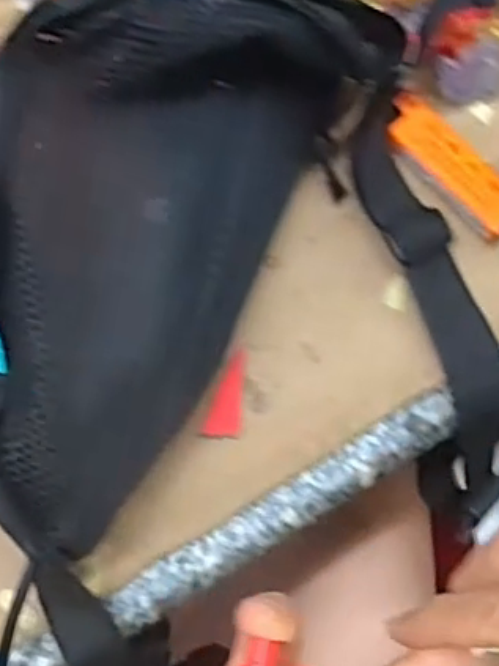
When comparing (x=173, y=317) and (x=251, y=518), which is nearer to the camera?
(x=173, y=317)

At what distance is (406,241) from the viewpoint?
1.265 ft

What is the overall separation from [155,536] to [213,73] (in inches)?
7.18

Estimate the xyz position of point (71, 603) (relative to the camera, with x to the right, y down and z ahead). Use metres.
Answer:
(-0.071, 0.109, 0.359)

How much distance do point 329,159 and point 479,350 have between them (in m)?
0.105

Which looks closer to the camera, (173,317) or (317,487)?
(173,317)

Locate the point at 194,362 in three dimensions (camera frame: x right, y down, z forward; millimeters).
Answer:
(-20, 12, 342)

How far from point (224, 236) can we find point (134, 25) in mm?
78

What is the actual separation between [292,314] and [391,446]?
0.238ft

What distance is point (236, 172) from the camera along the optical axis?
0.351m

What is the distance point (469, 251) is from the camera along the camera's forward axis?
39.2cm

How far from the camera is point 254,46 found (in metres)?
0.344

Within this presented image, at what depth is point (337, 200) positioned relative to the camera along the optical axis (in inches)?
15.88

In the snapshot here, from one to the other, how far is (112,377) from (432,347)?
0.140 m

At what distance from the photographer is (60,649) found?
14.25 inches

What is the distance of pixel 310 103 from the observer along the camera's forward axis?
377mm

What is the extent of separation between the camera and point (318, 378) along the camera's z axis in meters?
0.385

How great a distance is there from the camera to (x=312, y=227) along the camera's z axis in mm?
404

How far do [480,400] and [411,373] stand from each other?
0.113 feet

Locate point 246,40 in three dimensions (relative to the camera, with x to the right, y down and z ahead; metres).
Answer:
(0.000, -0.106, 0.342)
